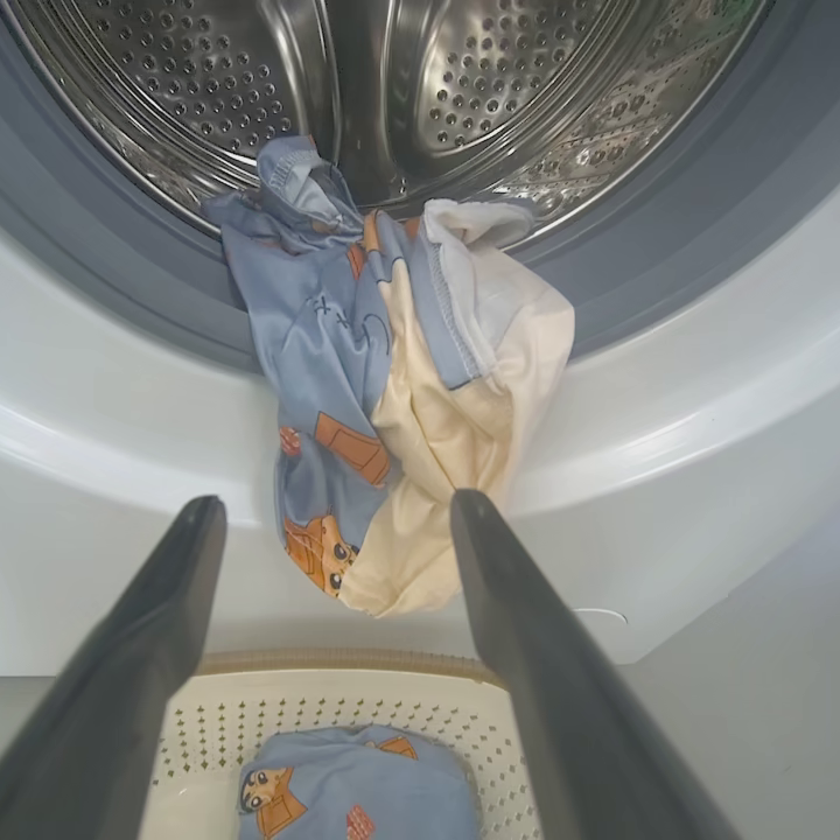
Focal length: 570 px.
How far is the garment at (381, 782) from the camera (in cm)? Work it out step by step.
Actual size ≈ 14.1 cm
Endpoints: (242, 782), (467, 782)
Size in the image = 467 − 242 = 225 px
Depth = focal length × actual size ÷ size in the image = 570 × 14.1 ÷ 225 = 35.7 cm
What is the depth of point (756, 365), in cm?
24.7
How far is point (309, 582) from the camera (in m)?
0.31
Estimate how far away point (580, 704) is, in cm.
6.2
